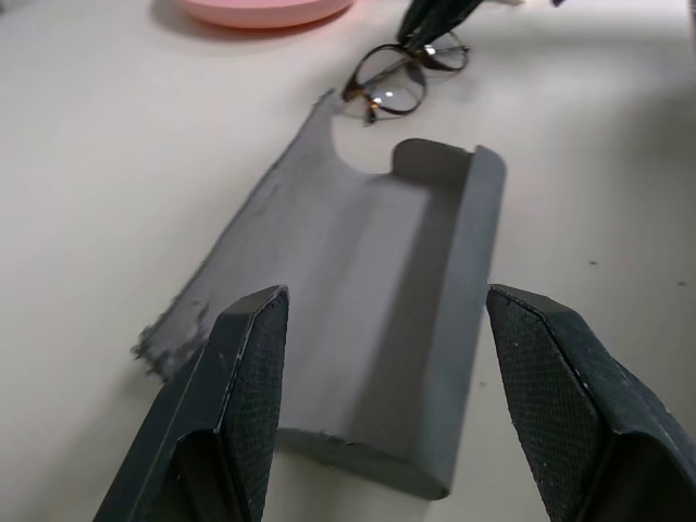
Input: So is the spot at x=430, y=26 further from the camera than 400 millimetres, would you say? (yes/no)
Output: no
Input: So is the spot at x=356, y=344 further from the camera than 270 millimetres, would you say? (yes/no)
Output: no
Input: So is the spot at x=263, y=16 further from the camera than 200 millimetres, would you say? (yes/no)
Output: yes
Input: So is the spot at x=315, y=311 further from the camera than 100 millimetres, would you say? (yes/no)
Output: yes
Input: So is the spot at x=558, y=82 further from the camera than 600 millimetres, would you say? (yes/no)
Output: no
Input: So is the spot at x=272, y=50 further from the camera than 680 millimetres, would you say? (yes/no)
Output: no
